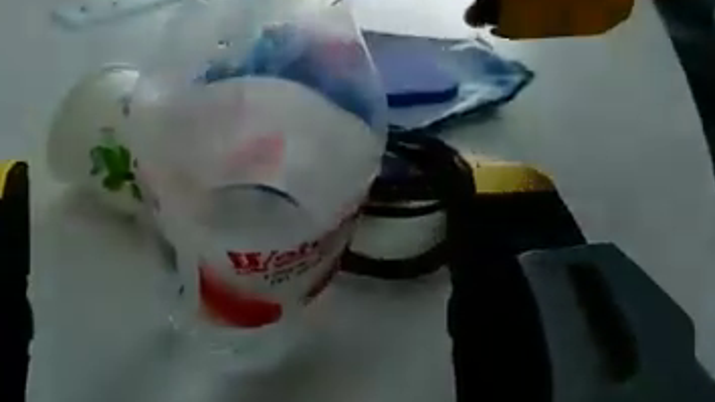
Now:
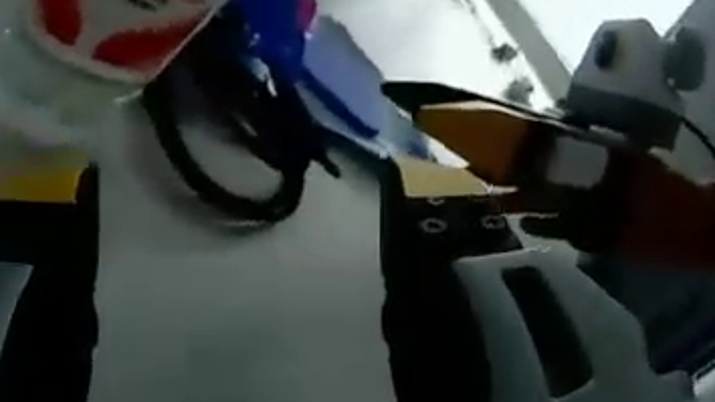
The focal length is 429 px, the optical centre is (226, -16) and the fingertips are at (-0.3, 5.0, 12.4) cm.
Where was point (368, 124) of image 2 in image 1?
[447, 87]
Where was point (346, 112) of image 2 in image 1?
[428, 96]
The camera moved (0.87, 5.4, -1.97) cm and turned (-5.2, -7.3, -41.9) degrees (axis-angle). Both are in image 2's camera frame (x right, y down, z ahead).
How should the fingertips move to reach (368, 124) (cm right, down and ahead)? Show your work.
Match in image 1: (447, 87)
Lens distortion: too large to triangulate
Depth ≈ 30.0 cm
Right of the camera ≈ 10.8 cm
Down from the camera ≈ 10.6 cm
From the fingertips = (right, down, depth) - fingertips = (10.8, 10.6, 30.0) - (-0.3, 5.0, 12.4) = (11.1, 5.6, 17.6) cm
Between the fingers? no
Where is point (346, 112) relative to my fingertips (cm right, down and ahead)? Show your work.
Match in image 1: (428, 96)
Lens distortion: too large to triangulate
Depth ≈ 29.6 cm
Right of the camera ≈ 8.8 cm
Down from the camera ≈ 9.3 cm
From the fingertips = (right, down, depth) - fingertips = (8.8, 9.3, 29.6) - (-0.3, 5.0, 12.4) = (9.1, 4.3, 17.2) cm
Between the fingers? no
